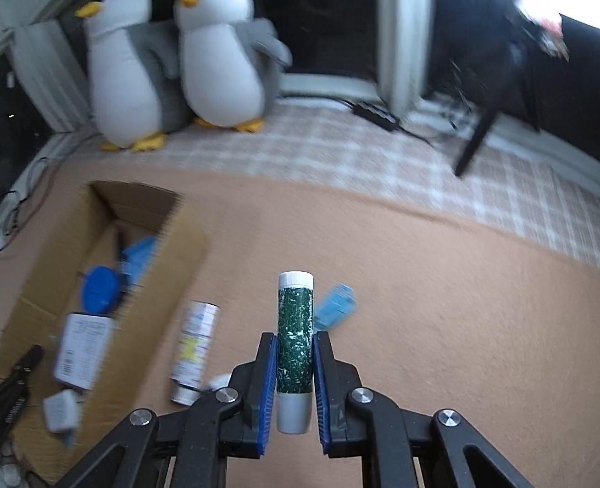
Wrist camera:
In the depth comparison of the tan carpet at (452, 316) and the green tube at (294, 339), the closer one is the green tube.
Along the camera's viewing axis, point (278, 246) is 24.4 centimetres out.
As for point (201, 427) and point (349, 367), the farther away is point (349, 367).
For point (208, 397) versus point (163, 181), closer to the camera is point (208, 397).
Point (163, 64) is at a depth of 29.3 centimetres.
The distance from the camera to point (518, 152) is 28.4 centimetres.
